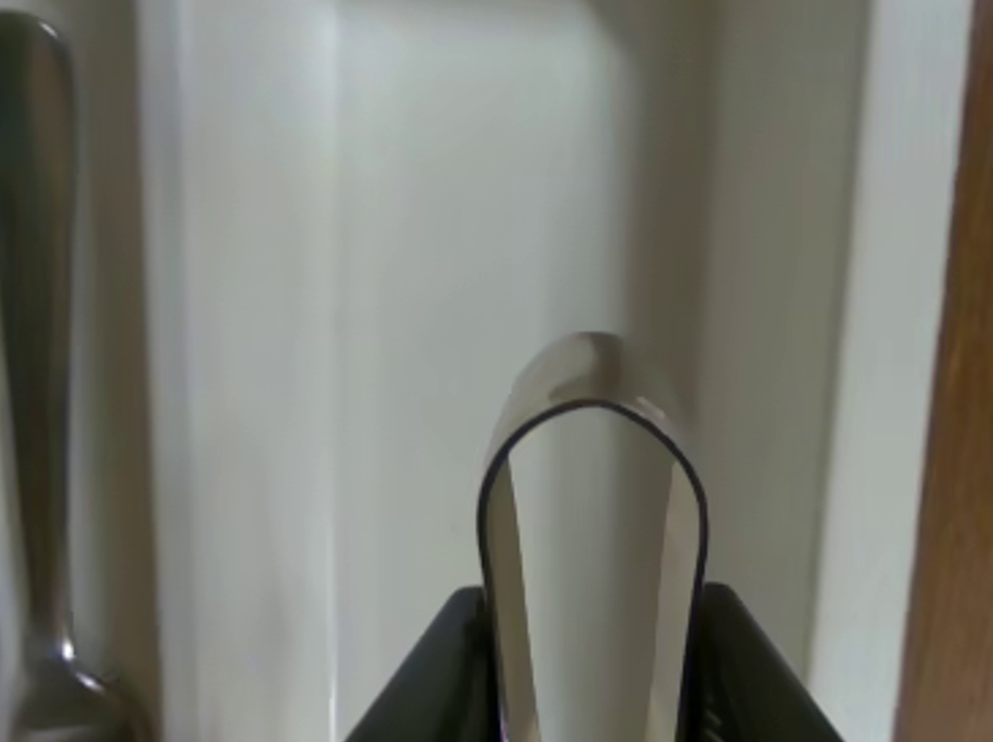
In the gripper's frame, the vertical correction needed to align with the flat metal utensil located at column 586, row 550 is 0.049 metres down.
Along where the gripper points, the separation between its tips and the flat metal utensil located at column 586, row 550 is 0.071 metres.
